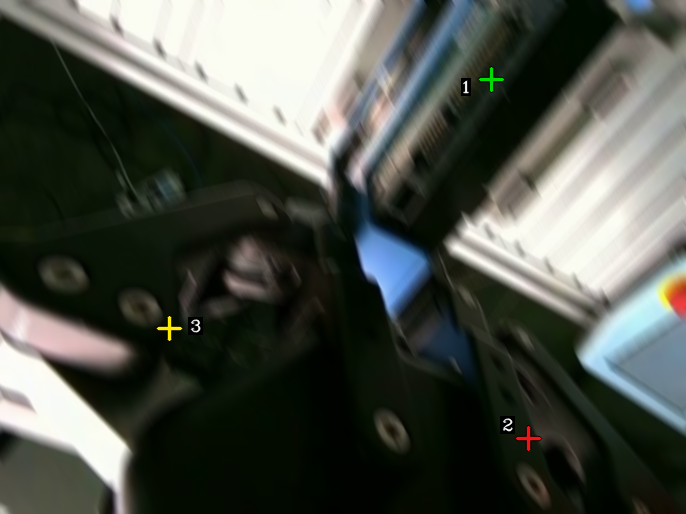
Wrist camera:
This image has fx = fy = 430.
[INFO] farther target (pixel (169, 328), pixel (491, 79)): pixel (491, 79)
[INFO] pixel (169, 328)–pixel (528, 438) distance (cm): 6.8
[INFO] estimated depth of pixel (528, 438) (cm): 7.9
